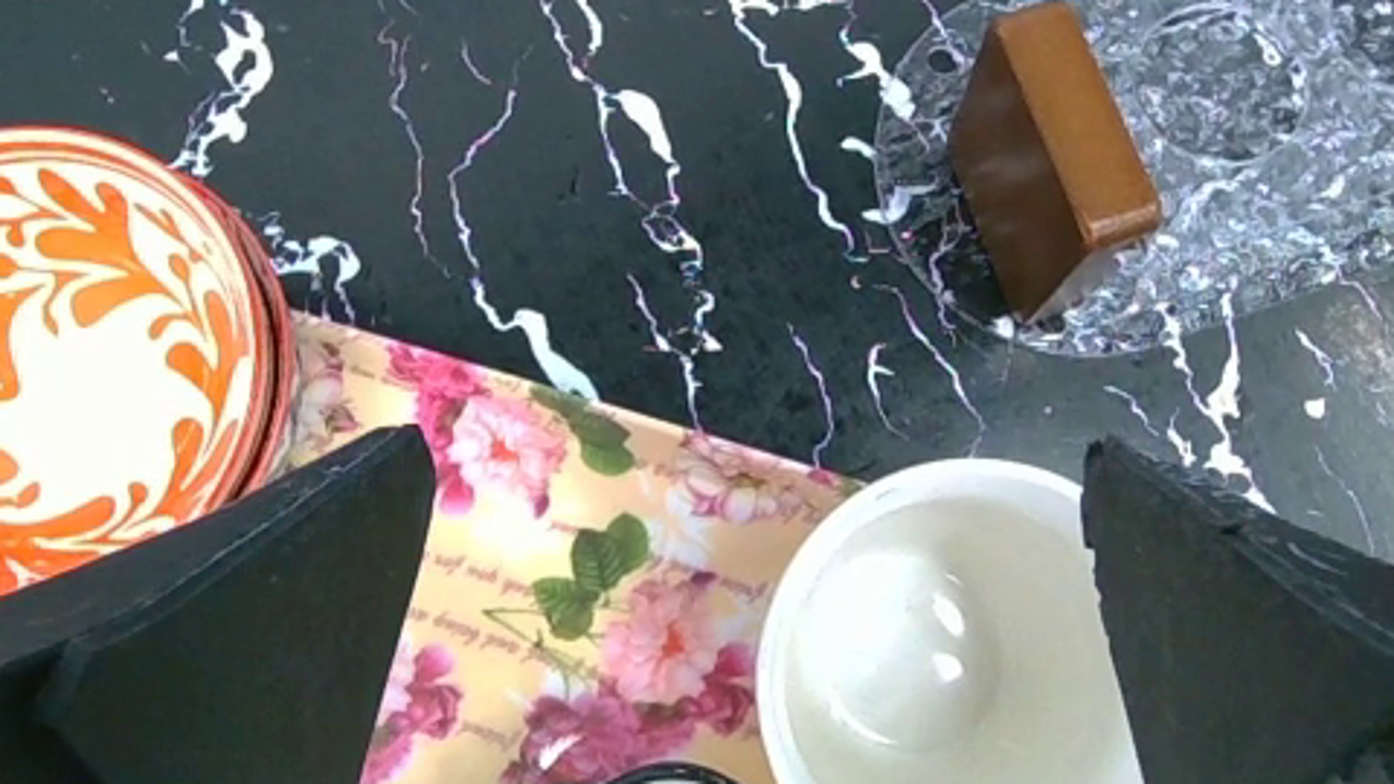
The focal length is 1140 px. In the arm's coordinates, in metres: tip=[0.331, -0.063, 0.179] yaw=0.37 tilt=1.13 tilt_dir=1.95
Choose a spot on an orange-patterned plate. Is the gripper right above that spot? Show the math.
Orange-patterned plate: at (47, 332)
Where the gripper would land: (763, 544)
Error right in the picture ≈ -0.186 m
Error up in the picture ≈ 0.049 m
Picture right, in the arm's axes = (cos(yaw), sin(yaw)) = (cos(0.37), sin(0.37)) = (0.932, 0.362)
Picture up, in the arm's axes = (-sin(yaw), cos(yaw)) = (-0.362, 0.932)
Move = error right × picture right + error up × picture up = -0.186 × (0.932, 0.362) + 0.049 × (-0.362, 0.932) = (-0.191, -0.022) m
Goal = tip + move = (0.331, -0.063) + (-0.191, -0.022) = (0.140, -0.085) m
Distance to move = √((-0.191)² + (-0.022)²) = 0.192 m
Lined up (within 0.02 m)? 0.192 ≥ 0.02, so no
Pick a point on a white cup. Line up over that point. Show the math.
White cup: at (945, 724)
Where the gripper would land: (763, 544)
Error right in the picture ≈ 0.045 m
Error up in the picture ≈ -0.044 m
Picture right, in the arm's axes = (cos(yaw), sin(yaw)) = (cos(0.37), sin(0.37)) = (0.932, 0.362)
Picture up, in the arm's axes = (-sin(yaw), cos(yaw)) = (-0.362, 0.932)
Move = error right × picture right + error up × picture up = 0.045 × (0.932, 0.362) + (-0.044) × (-0.362, 0.932) = (0.058, -0.025) m
Goal = tip + move = (0.331, -0.063) + (0.058, -0.025) = (0.389, -0.088) m
Distance to move = √(0.058² + (-0.025)²) = 0.063 m
Lined up already (within 0.02 m)? 0.063 ≥ 0.02, so no
